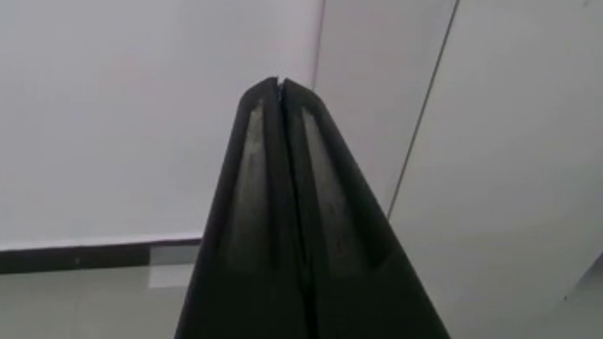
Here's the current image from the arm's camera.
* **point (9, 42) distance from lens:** 60.2 centimetres.
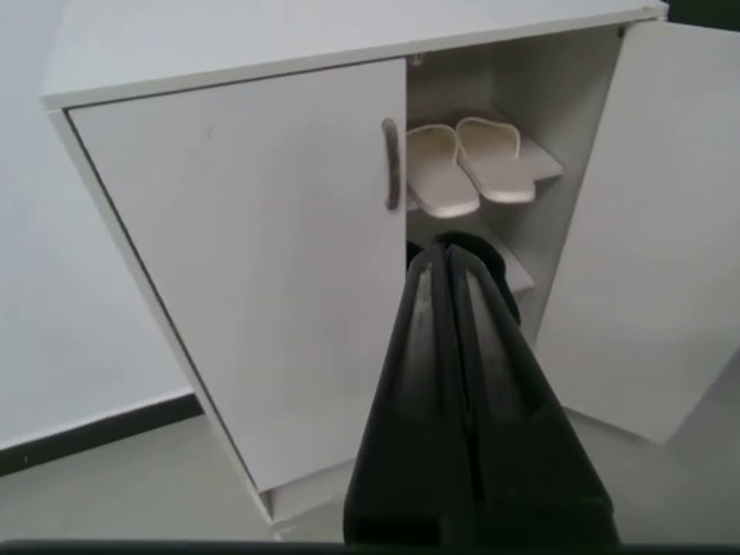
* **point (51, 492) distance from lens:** 90.7 centimetres.
